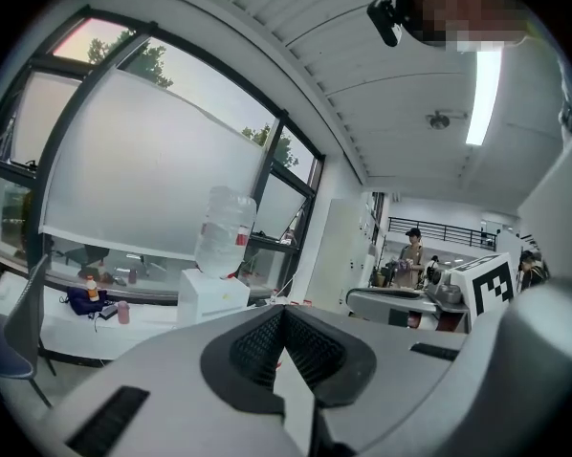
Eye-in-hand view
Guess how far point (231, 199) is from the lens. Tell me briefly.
It's roughly 2.1 feet from the lens.

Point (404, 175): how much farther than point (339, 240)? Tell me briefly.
By about 1.8 feet.

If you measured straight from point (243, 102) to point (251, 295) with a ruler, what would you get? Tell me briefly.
I get 6.8 feet.

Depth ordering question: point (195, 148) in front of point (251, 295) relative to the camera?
yes

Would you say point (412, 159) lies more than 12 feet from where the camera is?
no

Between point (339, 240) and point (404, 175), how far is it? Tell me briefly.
I'd say 6.8 feet.

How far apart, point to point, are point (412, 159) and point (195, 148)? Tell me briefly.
roughly 9.4 feet

